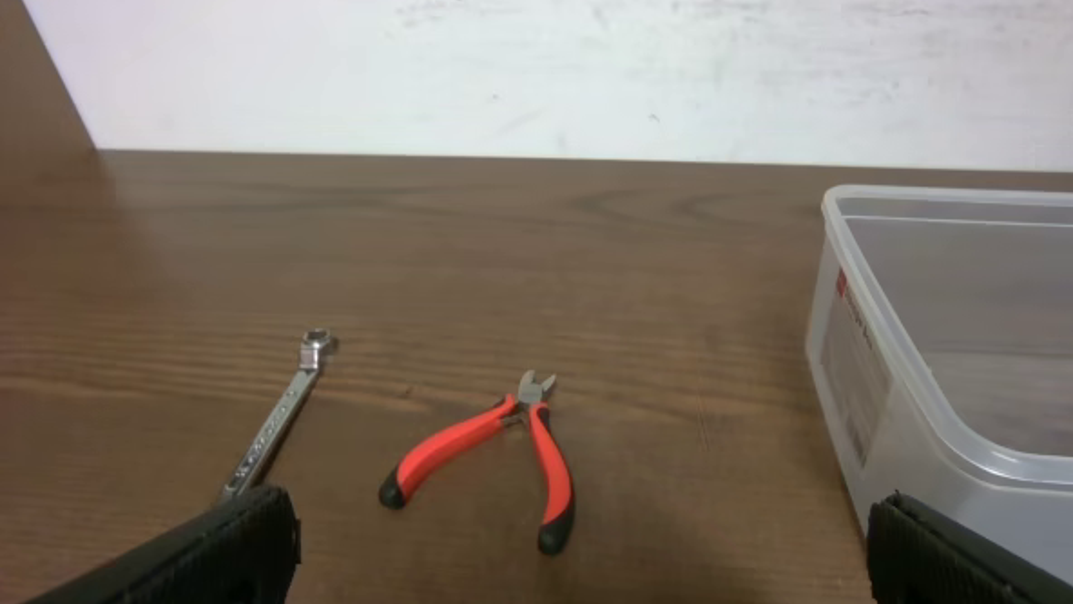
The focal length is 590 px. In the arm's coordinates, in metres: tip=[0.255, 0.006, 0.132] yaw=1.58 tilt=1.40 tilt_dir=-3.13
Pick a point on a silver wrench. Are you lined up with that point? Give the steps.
Silver wrench: pixel (319, 343)
Where the gripper would land if lowered vertically: below the picture
Error right in the picture ≈ -0.154 m
Error up in the picture ≈ 0.212 m
Picture right, in the arm's axes = (cos(yaw), sin(yaw)) = (cos(1.58), sin(1.58)) = (-0.009, 1.000)
Picture up, in the arm's axes = (-sin(yaw), cos(yaw)) = (-1.000, -0.009)
Move = error right × picture right + error up × picture up = -0.154 × (-0.009, 1.000) + 0.212 × (-1.000, -0.009) = (-0.211, -0.156) m
New position = tip + move = (0.255, 0.006) + (-0.211, -0.156) = (0.044, -0.150) m
Distance to move = √((-0.211)² + (-0.156)²) = 0.262 m
Lined up (within 0.02 m)? 0.262 ≥ 0.02, so no
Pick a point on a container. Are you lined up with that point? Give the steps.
Container: pixel (985, 338)
Where the gripper would land if lowered vertically: below the picture
Error right in the picture ≈ 0.240 m
Error up in the picture ≈ 0.216 m
Picture right, in the arm's axes = (cos(yaw), sin(yaw)) = (cos(1.58), sin(1.58)) = (-0.009, 1.000)
Picture up, in the arm's axes = (-sin(yaw), cos(yaw)) = (-1.000, -0.009)
Move = error right × picture right + error up × picture up = 0.240 × (-0.009, 1.000) + 0.216 × (-1.000, -0.009) = (-0.218, 0.238) m
New position = tip + move = (0.255, 0.006) + (-0.218, 0.238) = (0.037, 0.244) m
Distance to move = √((-0.218)² + 0.238²) = 0.323 m
Lined up (within 0.02 m)? 0.323 ≥ 0.02, so no
